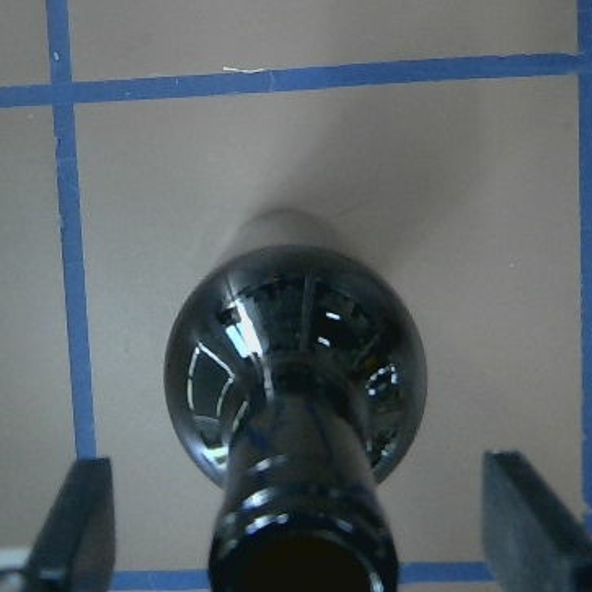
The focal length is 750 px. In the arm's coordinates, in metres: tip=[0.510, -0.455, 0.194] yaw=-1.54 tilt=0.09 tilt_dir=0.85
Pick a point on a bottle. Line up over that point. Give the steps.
Bottle: at (297, 379)
Where the gripper would land: (295, 483)
Error right in the image ≈ 0.002 m
Error up in the image ≈ 0.018 m
Image right, in the arm's axes = (cos(yaw), sin(yaw)) = (cos(-1.54), sin(-1.54)) = (0.031, -1.000)
Image up, in the arm's axes = (-sin(yaw), cos(yaw)) = (1.000, 0.031)
Move = error right × image right + error up × image up = 0.002 × (0.031, -1.000) + 0.018 × (1.000, 0.031) = (0.018, -0.001) m
Goal = tip + move = (0.510, -0.455) + (0.018, -0.001) = (0.528, -0.456) m
Length of the move = √(0.018² + (-0.001)²) = 0.018 m
Lined up already (within 0.02 m)? 0.018 < 0.02, so yes
